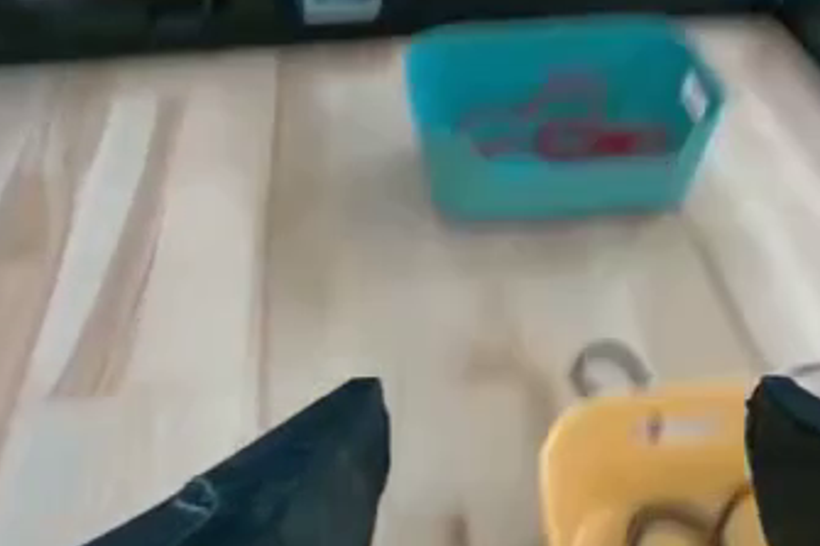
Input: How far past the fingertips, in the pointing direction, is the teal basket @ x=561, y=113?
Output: I'd say 37.2 cm.
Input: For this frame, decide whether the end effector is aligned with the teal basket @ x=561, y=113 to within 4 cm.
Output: yes
